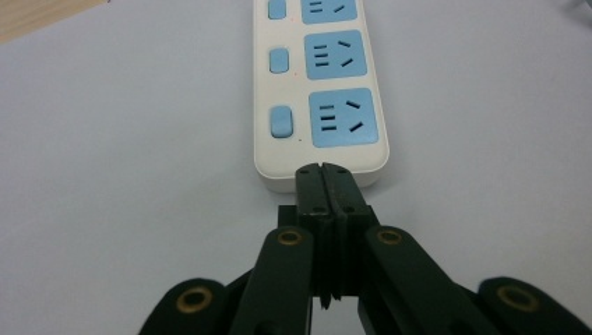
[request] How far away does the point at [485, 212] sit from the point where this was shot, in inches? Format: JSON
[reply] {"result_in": 6.6}
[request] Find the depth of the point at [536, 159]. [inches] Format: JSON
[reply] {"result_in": 7.0}
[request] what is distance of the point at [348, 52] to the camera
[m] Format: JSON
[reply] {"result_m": 0.178}
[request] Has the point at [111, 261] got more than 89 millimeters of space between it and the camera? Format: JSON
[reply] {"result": true}
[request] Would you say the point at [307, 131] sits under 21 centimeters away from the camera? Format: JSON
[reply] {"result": true}
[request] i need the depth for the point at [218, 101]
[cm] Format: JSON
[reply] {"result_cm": 20.8}
